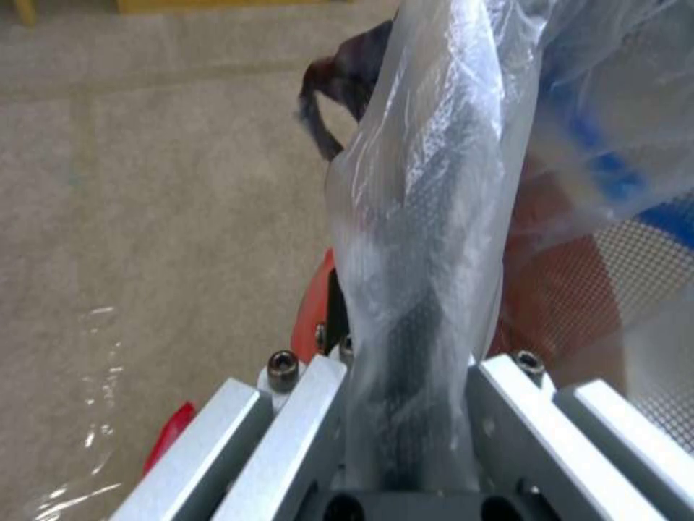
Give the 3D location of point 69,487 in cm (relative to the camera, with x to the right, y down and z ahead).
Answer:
(-29.0, 17.9, 36.8)

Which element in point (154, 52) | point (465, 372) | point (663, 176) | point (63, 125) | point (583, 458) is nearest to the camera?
point (583, 458)

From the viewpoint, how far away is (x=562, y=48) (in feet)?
0.438

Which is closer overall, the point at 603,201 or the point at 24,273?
the point at 603,201

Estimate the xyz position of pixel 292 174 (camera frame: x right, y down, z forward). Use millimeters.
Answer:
(-102, -124, 678)

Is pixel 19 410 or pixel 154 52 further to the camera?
pixel 154 52

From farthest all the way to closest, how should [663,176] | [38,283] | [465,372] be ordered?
[38,283] > [663,176] > [465,372]

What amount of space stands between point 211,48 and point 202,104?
186 millimetres

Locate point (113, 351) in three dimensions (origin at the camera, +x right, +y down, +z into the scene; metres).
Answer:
(-0.293, 0.087, 0.444)

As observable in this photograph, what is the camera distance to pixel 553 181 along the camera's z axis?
0.577 feet

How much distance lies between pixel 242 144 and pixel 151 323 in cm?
32.3

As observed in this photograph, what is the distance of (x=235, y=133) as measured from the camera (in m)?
0.697

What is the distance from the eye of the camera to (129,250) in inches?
20.56

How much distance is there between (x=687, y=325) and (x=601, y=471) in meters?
0.172

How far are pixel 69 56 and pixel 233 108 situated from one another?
34.6 centimetres

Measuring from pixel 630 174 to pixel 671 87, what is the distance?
1.35 inches

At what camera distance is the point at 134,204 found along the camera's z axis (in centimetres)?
56.5

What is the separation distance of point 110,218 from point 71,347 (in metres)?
0.168

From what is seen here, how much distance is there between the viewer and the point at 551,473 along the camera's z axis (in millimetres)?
65

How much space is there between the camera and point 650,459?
6.4 centimetres

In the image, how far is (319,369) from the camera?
0.090m

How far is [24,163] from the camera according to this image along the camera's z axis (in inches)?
22.42

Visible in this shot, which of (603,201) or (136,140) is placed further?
(136,140)
